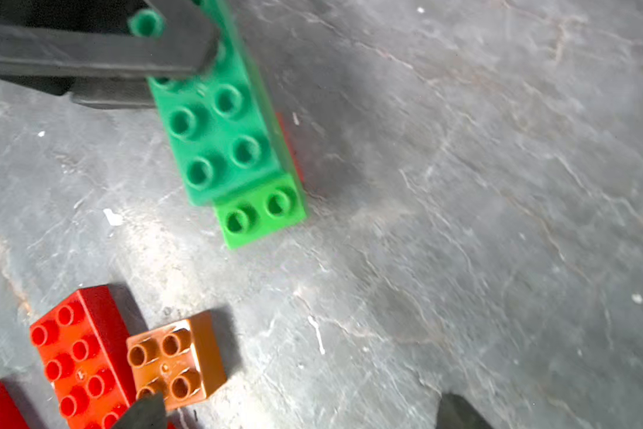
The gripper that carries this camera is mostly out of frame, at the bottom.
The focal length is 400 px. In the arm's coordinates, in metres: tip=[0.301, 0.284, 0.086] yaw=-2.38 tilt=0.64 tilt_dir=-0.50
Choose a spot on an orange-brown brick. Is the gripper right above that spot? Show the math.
Orange-brown brick: pixel (174, 354)
Where the gripper would land: (344, 344)
Offset right in the picture ≈ -0.067 m
Offset up in the picture ≈ -0.002 m
Picture right, in the arm's axes = (cos(yaw), sin(yaw)) = (cos(-2.38), sin(-2.38)) = (-0.724, -0.690)
Picture up, in the arm's axes = (-sin(yaw), cos(yaw)) = (0.690, -0.724)
Move = offset right · picture right + offset up · picture up = -0.067 · (-0.724, -0.690) + (-0.002) · (0.690, -0.724) = (0.047, 0.048) m
Goal = tip + move = (0.301, 0.284) + (0.047, 0.048) = (0.348, 0.332) m
Length of the move = √(0.047² + 0.048²) = 0.067 m
Lined up (within 0.02 m)? 0.067 ≥ 0.02, so no
